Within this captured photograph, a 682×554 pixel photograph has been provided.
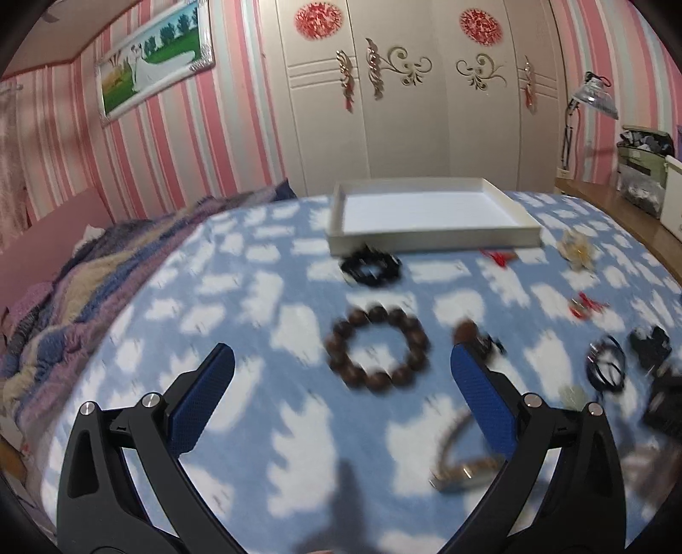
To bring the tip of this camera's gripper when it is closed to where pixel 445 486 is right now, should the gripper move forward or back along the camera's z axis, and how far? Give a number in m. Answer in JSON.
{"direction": "back", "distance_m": 0.023}

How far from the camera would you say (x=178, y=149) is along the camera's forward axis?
162.2cm

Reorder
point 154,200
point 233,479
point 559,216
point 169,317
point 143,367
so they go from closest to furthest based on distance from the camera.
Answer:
point 233,479 → point 143,367 → point 169,317 → point 559,216 → point 154,200

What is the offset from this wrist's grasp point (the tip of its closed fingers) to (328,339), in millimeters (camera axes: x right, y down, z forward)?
(-11, 26, 100)

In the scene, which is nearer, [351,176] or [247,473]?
[247,473]

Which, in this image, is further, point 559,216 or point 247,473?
point 559,216

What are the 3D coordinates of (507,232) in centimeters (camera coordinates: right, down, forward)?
(23.7, -5.6, 31.7)

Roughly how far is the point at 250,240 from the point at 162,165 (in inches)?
78.96

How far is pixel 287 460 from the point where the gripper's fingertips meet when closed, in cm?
10.8

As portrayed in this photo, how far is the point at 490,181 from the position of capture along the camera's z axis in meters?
1.134

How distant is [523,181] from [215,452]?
156.4 cm

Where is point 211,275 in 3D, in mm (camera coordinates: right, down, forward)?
(-194, 4, 362)

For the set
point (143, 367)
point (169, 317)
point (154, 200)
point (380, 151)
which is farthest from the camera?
point (154, 200)

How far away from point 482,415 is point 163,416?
10.6 cm

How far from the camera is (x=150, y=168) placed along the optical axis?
1684 mm

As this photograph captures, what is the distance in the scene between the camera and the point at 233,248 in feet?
1.373

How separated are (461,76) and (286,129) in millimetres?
865

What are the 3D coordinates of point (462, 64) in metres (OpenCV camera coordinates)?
(0.557, -0.955, 0.826)

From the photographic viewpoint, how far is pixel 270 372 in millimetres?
218

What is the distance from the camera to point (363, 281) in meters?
0.304

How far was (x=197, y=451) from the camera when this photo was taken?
0.499ft

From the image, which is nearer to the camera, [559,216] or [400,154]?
[559,216]

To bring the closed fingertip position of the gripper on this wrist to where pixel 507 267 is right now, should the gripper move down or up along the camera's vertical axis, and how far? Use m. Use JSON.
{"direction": "up", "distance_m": 0.041}

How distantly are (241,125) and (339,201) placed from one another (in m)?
1.555

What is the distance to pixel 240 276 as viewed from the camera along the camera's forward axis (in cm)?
35.0

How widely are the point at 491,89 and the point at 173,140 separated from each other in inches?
85.23

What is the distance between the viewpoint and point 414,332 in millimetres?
224
